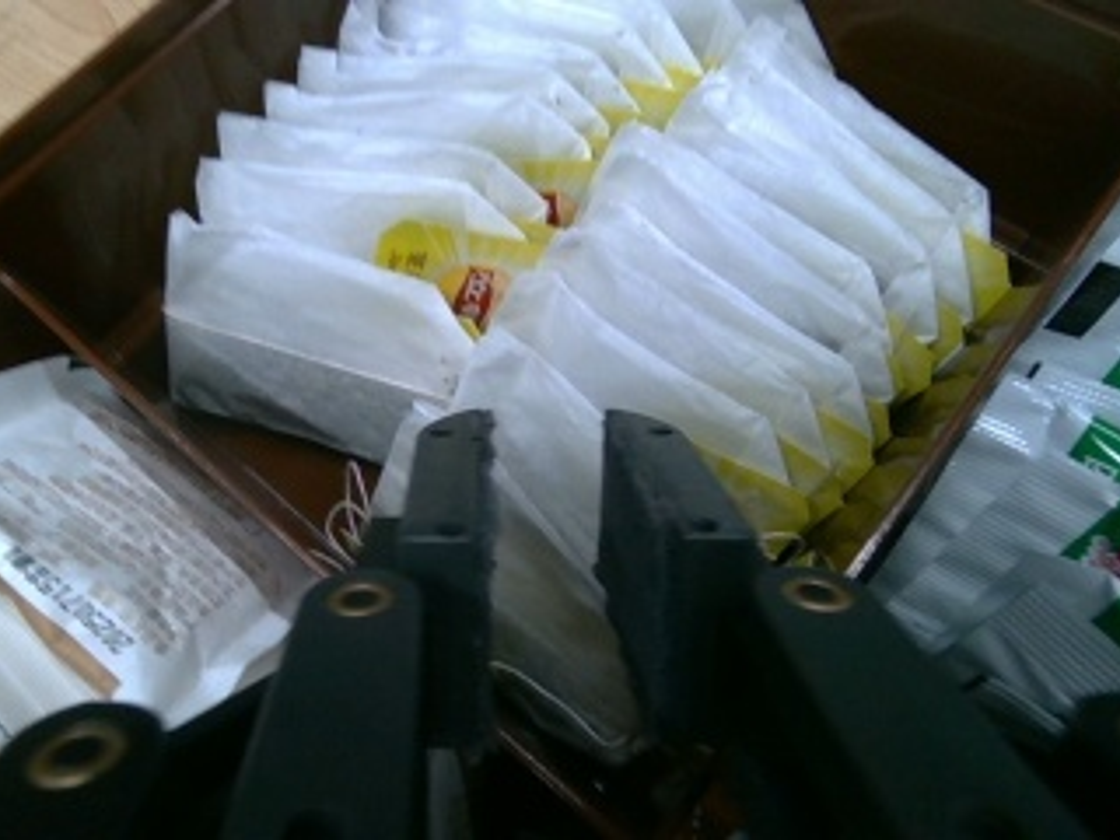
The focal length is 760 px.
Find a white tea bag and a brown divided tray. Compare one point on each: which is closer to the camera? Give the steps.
White tea bag: at (320, 372), depth: about 13.5 cm
Brown divided tray: at (1048, 89), depth: about 11.4 cm
Comparison: 11.4 < 13.5
Closer to the camera: brown divided tray
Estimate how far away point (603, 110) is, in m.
0.136
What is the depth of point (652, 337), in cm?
11.9
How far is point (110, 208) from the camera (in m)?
0.127
